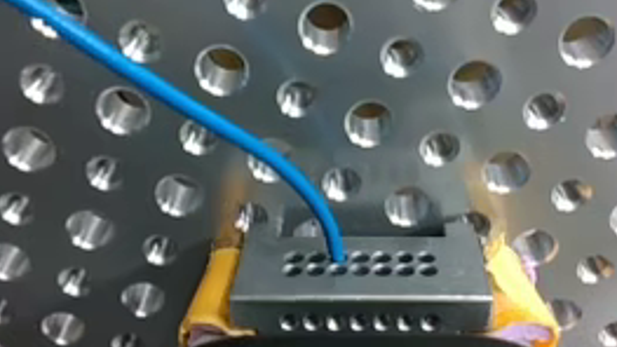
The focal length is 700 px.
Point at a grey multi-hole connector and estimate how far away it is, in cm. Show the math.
Position in the image: (409, 287)
Edge pixels: (238, 277), (486, 277)
Span in the image = 486 − 238 = 248 px
Real span ≈ 4.1 cm
Depth = focal length × real span / span in the image = 700 × 4.1 / 248 = 11.6 cm
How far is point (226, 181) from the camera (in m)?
0.136
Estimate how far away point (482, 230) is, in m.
0.145
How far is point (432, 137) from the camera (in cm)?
13.5
